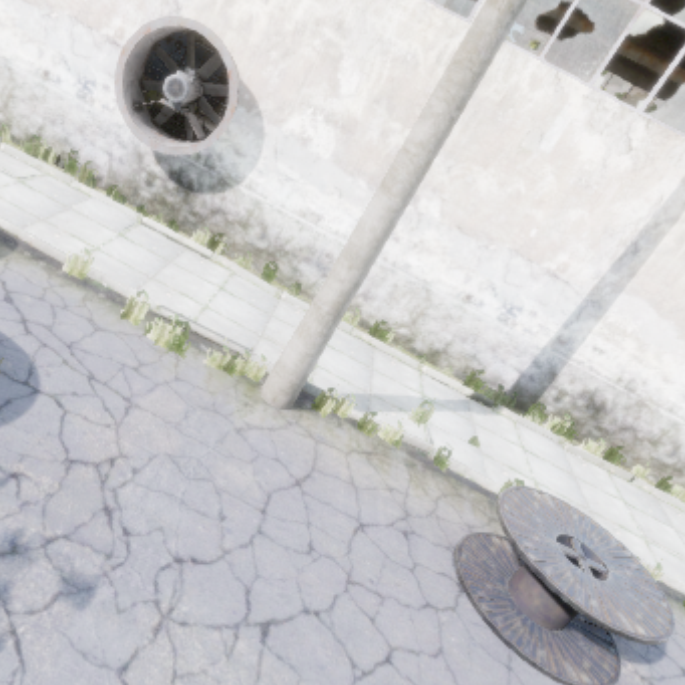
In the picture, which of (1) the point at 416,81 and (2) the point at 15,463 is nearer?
(2) the point at 15,463

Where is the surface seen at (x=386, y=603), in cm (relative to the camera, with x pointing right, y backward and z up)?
(40, -651, -263)

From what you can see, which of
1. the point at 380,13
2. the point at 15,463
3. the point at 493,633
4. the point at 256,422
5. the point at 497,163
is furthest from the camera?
the point at 497,163

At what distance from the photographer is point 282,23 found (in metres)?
11.1

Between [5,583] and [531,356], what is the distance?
1065 centimetres

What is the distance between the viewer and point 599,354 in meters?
13.0

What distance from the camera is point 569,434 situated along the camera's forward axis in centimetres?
1343

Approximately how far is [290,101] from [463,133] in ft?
9.99

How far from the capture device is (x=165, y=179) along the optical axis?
12.2 m

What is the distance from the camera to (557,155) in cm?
1171

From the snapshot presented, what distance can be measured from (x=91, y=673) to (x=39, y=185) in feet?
30.2

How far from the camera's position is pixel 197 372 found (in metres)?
8.34

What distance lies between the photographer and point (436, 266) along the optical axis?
12.5 metres

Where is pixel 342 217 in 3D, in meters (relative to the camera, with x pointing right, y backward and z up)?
(-0.09, -12.26, 2.31)

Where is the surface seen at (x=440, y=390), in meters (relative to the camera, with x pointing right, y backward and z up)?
(1.71, -12.27, -0.92)

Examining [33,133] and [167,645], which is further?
[33,133]

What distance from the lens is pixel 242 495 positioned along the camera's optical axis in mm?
6715

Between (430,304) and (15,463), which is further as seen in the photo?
(430,304)

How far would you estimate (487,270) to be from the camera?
1249 centimetres

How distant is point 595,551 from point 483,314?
18.9ft

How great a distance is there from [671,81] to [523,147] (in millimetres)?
17084

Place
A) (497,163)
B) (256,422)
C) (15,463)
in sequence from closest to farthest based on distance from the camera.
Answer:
(15,463) → (256,422) → (497,163)

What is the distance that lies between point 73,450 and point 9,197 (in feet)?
19.5
